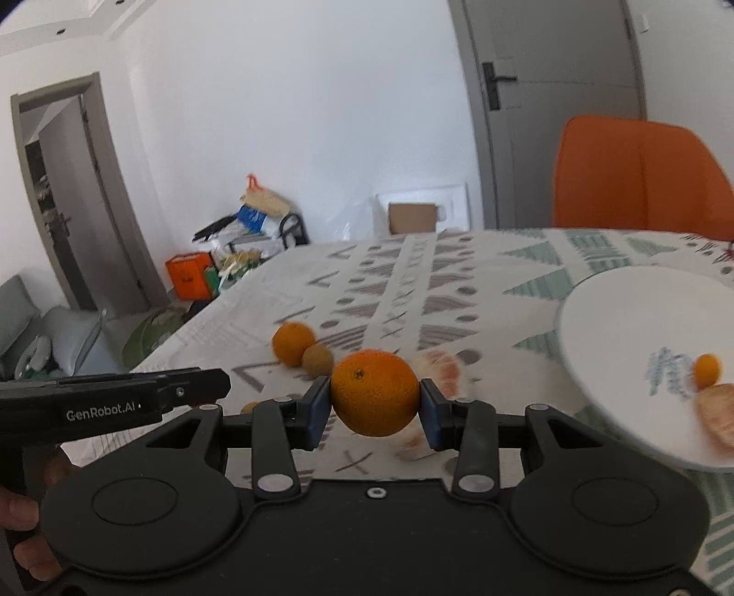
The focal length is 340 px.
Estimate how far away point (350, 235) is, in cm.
163.9
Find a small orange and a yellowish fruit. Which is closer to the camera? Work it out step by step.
Small orange: at (375, 398), depth ~ 11.8 cm
Yellowish fruit: at (317, 356), depth ~ 25.9 cm
Comparison: 11.8 < 25.9
Answer: small orange
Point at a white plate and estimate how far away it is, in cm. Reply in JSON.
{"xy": [633, 328], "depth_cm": 21.4}
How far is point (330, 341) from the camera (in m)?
0.299
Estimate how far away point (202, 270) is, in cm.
214.2
